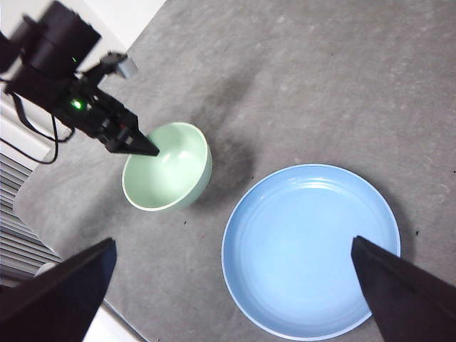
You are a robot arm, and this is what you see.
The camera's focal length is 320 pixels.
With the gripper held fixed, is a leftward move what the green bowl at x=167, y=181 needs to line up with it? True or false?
false
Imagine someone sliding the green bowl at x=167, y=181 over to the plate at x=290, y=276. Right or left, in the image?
right
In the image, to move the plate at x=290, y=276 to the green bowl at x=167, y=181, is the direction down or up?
up
